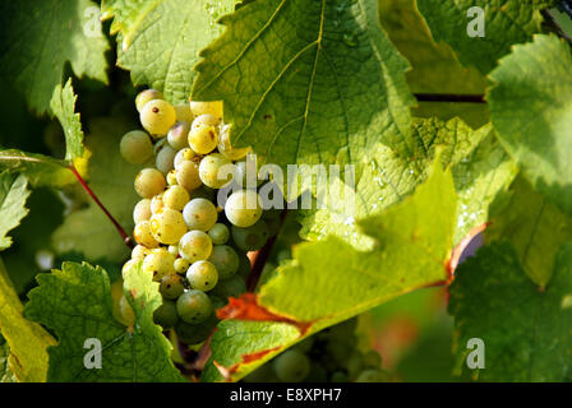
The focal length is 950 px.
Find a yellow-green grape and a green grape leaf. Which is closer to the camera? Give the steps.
Yellow-green grape: pixel (243, 208), depth: about 36.8 cm
Green grape leaf: pixel (341, 278), depth: about 31.7 cm
Compare the depths: 31.7 < 36.8
Answer: green grape leaf
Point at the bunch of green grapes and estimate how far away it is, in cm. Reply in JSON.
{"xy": [192, 212], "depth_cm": 37.5}
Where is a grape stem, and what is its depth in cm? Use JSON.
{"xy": [102, 208], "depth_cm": 41.4}
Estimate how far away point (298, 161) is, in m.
0.356
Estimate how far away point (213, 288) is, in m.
0.381
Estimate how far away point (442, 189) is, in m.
0.311
